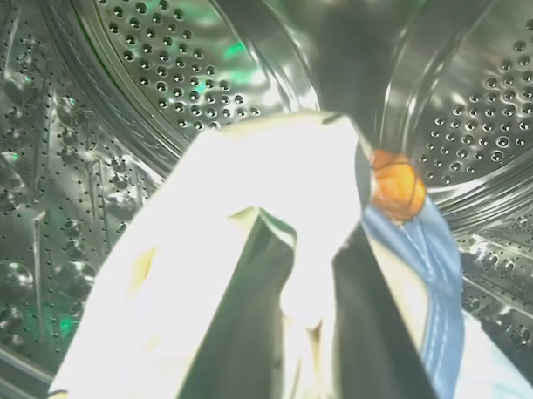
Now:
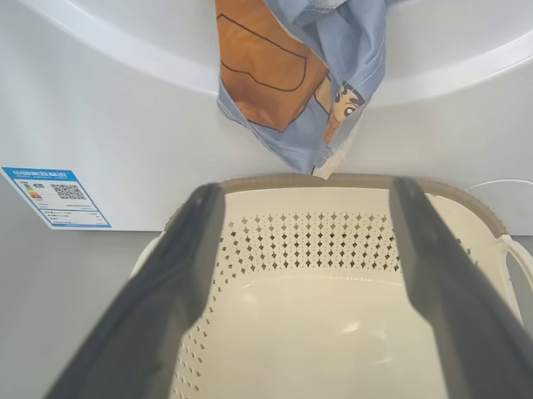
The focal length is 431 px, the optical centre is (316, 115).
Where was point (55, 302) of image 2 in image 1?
out of view
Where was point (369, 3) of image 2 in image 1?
out of view
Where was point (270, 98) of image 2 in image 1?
out of view
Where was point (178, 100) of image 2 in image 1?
out of view
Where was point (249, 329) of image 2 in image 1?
out of view
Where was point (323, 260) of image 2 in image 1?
out of view
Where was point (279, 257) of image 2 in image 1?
out of view
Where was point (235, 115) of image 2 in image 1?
out of view
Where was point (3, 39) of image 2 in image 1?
out of view
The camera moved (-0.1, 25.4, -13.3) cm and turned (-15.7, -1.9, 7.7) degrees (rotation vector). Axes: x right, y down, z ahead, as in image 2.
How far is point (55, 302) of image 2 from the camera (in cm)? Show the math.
In image 1: out of view, so can't triangulate
Estimated depth ~ 44.2 cm
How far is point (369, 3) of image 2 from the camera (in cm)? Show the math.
In image 1: out of view, so can't triangulate
Estimated depth ~ 24.6 cm
